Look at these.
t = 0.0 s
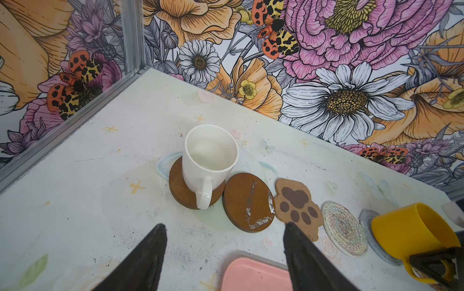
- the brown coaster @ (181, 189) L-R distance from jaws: 7.8 cm to the left
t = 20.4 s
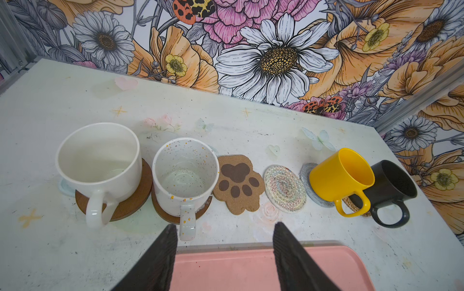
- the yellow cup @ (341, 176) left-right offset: 23.0 cm to the right
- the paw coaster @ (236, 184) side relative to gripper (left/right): Right
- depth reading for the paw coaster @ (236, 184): 34.0 cm
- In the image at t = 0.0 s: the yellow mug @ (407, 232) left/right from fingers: 34.6 cm to the right
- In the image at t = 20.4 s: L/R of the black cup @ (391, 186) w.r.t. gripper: Right
